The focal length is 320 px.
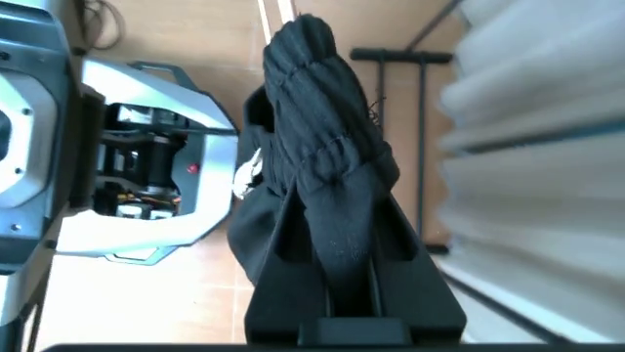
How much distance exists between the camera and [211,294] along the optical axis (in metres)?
1.191

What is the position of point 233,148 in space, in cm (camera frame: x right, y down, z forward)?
(-23.0, -8.2, 95.7)

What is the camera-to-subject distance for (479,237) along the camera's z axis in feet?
3.465

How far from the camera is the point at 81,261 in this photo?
1.160 m

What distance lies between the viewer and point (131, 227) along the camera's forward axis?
0.939 meters

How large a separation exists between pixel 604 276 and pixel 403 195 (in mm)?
658

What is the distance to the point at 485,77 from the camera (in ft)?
3.227

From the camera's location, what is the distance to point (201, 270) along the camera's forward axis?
1.189 metres

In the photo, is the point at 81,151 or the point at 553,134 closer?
the point at 81,151

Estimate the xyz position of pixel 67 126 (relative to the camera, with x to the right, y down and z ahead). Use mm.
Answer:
(-291, -59, 377)

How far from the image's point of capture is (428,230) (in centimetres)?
124.9

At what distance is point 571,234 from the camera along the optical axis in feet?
2.120

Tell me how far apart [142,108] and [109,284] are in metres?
0.681

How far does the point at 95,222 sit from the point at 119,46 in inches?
26.20

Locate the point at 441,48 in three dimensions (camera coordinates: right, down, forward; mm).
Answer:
(535, -516, 1279)

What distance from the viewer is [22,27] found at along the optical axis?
1.114 ft

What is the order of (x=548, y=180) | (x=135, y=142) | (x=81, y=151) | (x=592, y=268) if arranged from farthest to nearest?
(x=135, y=142)
(x=548, y=180)
(x=592, y=268)
(x=81, y=151)

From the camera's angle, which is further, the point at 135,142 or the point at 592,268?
the point at 135,142

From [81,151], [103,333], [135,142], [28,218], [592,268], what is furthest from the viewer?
[103,333]

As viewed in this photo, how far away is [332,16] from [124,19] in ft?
2.581

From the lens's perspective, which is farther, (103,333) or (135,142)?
(103,333)

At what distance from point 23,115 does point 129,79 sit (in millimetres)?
665

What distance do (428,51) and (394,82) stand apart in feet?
0.591
